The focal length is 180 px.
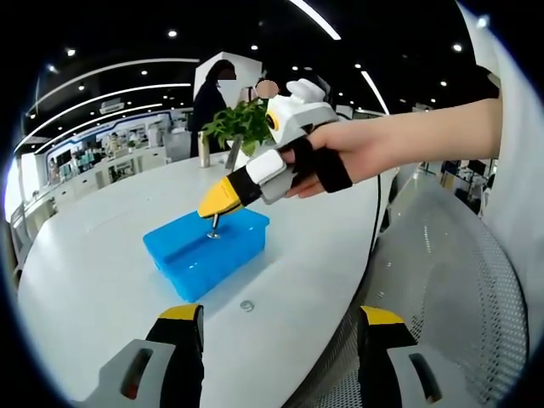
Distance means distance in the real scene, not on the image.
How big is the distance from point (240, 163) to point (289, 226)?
0.53 m

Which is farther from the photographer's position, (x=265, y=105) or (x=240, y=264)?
(x=265, y=105)

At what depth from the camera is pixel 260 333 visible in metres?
0.17

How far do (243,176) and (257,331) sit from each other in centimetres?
16.3

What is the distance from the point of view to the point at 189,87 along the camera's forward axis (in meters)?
3.31

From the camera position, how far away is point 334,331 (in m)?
0.17

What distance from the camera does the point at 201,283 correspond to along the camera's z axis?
0.19 meters

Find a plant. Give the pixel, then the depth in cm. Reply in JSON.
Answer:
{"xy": [242, 123], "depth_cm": 59.8}

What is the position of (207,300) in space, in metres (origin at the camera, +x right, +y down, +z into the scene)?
(-0.094, 0.101, 0.198)

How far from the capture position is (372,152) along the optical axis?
15.3cm

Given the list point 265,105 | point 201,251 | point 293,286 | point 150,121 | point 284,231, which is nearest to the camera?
point 293,286

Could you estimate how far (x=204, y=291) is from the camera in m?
0.20

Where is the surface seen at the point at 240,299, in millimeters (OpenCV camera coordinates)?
(-53, 99, 206)

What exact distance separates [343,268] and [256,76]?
365.3 cm

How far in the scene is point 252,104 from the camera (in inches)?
24.59

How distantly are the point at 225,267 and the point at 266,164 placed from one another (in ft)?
0.48

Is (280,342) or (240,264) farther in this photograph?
(240,264)

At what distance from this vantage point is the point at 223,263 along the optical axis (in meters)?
0.22
